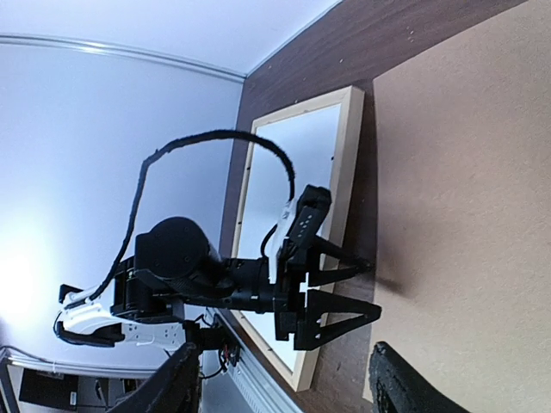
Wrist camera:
The surface at 427,106 and the surface at 515,206: which one is nearer to the camera?
(A) the surface at 427,106
(B) the surface at 515,206
B
Is it the case that the surface at 198,41 lies farther from the camera than the surface at 503,150?
(A) Yes
(B) No
A
In three-dimensional space, how far apart are the surface at 515,206 and the surface at 445,58?
(A) 8.8 centimetres
(B) 33.3 centimetres
(C) 64.7 centimetres
(D) 17.1 centimetres
D
The surface at 445,58 is it farther from camera than the surface at 297,187?
(A) Yes
(B) No
B
What is the Euclidean distance between the surface at 260,120 and the surface at 198,41?
(A) 32.6 centimetres
(B) 19.4 centimetres
(C) 6.8 centimetres
(D) 11.5 centimetres
A
How far is the surface at 503,150 from the surface at 427,106?
(A) 17.2 centimetres
(B) 10.3 centimetres
B
